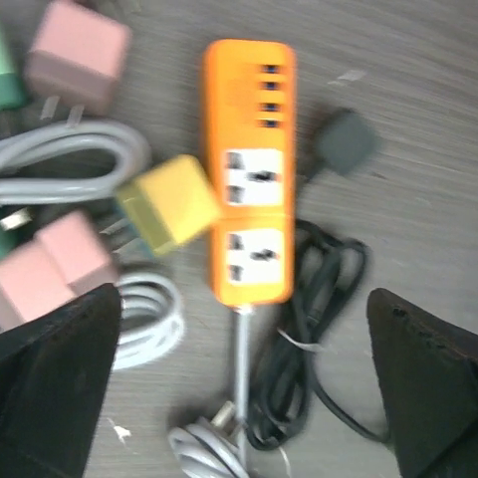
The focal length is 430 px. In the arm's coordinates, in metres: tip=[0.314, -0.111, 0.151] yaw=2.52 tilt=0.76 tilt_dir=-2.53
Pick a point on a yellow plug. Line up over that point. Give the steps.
Yellow plug: pixel (171, 202)
Spot straight below the gripper: (180, 235)
Offset right in the picture ~ -0.012 m
Offset up in the picture ~ 0.025 m
Picture right, in the arm's axes = (cos(yaw), sin(yaw)) = (cos(2.52), sin(2.52)) = (-0.813, 0.582)
Picture up, in the arm's axes = (-sin(yaw), cos(yaw)) = (-0.582, -0.813)
Move = offset right * picture right + offset up * picture up = -0.012 * (-0.813, 0.582) + 0.025 * (-0.582, -0.813) = (-0.005, -0.027) m
New position = tip + move = (0.314, -0.111) + (-0.005, -0.027) = (0.309, -0.138) m
Distance to move = sqrt((-0.005)**2 + (-0.027)**2) = 0.027 m
Lined up before moving (within 0.02 m)? 0.027 >= 0.02, so no
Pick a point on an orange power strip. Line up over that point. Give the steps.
Orange power strip: pixel (249, 169)
Spot straight below the gripper: (180, 235)
Offset right in the picture ~ 0.037 m
Offset up in the picture ~ 0.043 m
Picture right, in the arm's axes = (cos(yaw), sin(yaw)) = (cos(2.52), sin(2.52)) = (-0.813, 0.582)
Picture up, in the arm's axes = (-sin(yaw), cos(yaw)) = (-0.582, -0.813)
Move = offset right * picture right + offset up * picture up = 0.037 * (-0.813, 0.582) + 0.043 * (-0.582, -0.813) = (-0.055, -0.013) m
New position = tip + move = (0.314, -0.111) + (-0.055, -0.013) = (0.259, -0.124) m
Distance to move = sqrt((-0.055)**2 + (-0.013)**2) = 0.057 m
Lined up before moving (within 0.02 m)? 0.057 >= 0.02, so no
